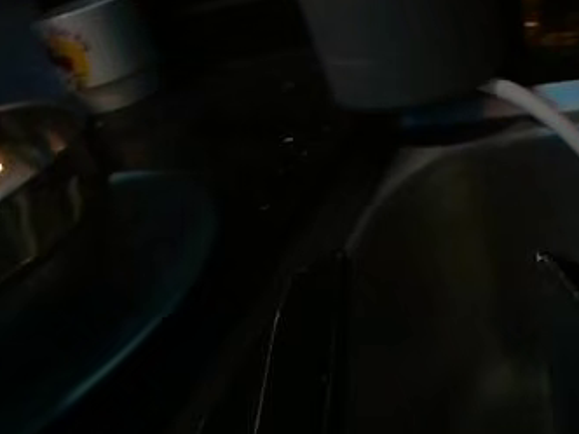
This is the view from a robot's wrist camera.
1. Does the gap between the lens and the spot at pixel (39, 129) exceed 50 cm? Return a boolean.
False
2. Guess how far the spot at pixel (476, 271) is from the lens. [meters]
About 0.407 m.
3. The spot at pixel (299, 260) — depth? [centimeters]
About 32.2 cm.
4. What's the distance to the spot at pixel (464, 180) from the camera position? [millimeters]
About 398 mm.
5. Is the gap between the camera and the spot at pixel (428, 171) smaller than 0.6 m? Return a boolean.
True
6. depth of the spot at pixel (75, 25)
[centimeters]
About 54.7 cm.
